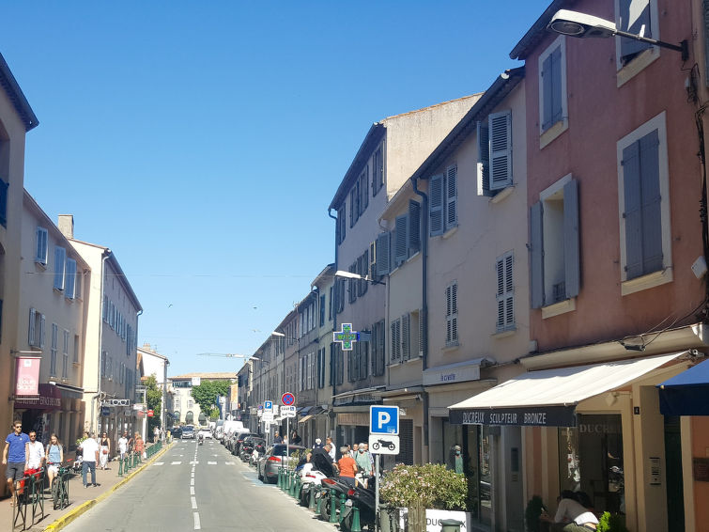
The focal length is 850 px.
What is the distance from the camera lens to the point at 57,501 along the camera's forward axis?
20.2 m

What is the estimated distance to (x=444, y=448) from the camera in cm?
2109

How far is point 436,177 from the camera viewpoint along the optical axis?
21281mm

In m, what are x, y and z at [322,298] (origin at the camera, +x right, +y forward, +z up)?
(-1.71, 45.31, -1.74)

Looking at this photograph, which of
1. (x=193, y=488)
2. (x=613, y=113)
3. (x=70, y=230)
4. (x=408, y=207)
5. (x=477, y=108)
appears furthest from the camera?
(x=70, y=230)

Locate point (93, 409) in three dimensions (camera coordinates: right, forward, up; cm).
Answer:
(-1296, 4197, -711)

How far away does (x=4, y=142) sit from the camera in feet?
74.5

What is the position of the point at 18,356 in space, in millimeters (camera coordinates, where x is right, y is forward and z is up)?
(-9245, 23250, -2492)

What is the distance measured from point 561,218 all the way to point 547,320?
1.79 meters

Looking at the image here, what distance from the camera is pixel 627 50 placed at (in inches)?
446

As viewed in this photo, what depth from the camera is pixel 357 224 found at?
34281 mm

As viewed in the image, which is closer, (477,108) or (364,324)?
(477,108)

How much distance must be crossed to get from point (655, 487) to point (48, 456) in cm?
1807

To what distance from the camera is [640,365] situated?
1016 cm

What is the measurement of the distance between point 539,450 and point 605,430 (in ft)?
8.58

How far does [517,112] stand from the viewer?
16.2 m

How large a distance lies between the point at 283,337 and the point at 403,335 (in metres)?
42.0

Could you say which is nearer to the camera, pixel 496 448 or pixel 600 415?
pixel 600 415

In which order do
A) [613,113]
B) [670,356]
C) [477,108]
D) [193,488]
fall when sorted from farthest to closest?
1. [193,488]
2. [477,108]
3. [613,113]
4. [670,356]

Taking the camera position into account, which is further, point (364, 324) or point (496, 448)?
point (364, 324)

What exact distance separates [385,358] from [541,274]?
44.9ft

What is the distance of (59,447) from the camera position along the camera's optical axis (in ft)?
80.2

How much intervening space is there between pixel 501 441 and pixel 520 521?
1.53 m
